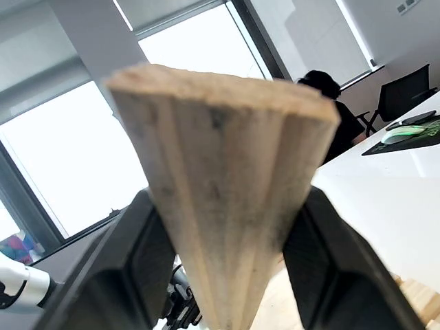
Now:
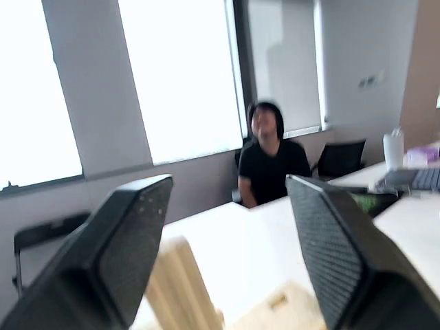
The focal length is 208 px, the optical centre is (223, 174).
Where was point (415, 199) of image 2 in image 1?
out of view
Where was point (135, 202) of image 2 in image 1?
on the gripper
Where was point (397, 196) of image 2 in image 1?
out of view
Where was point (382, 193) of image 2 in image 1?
out of view
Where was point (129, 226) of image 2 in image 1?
on the gripper
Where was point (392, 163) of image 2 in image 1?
out of view
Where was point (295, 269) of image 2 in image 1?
[361, 208]
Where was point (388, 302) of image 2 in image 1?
on the gripper
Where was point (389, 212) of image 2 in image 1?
out of view
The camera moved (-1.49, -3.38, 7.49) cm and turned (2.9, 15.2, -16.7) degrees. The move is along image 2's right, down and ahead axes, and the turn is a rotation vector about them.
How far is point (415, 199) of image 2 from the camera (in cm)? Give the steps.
Same point in image 1: out of view, so can't triangulate
Depth ≈ 66.4 cm
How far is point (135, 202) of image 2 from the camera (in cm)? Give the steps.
Same point in image 1: it moves with the camera, so can't triangulate
Depth ≈ 6.8 cm
